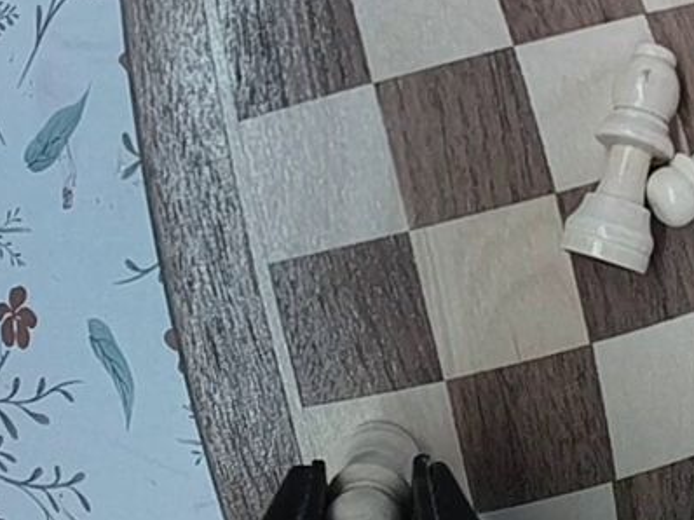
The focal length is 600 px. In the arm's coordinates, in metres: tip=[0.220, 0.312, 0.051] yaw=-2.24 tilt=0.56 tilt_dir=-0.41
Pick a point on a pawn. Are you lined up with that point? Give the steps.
Pawn: at (609, 225)
Going straight down, the gripper lands at: (366, 487)
Gap right in the image ≈ 0.042 m
Gap up in the image ≈ 0.043 m
Image right, in the arm's axes = (cos(yaw), sin(yaw)) = (cos(-2.24), sin(-2.24)) = (-0.620, -0.784)
Image up, in the arm's axes = (-sin(yaw), cos(yaw)) = (0.784, -0.620)
Move = gap right × image right + gap up × image up = 0.042 × (-0.620, -0.784) + 0.043 × (0.784, -0.620) = (0.008, -0.060) m
New position = tip + move = (0.220, 0.312) + (0.008, -0.060) = (0.228, 0.252) m
Distance to move = √(0.008² + (-0.060)²) = 0.061 m
Lined up (within 0.02 m)? 0.061 ≥ 0.02, so no
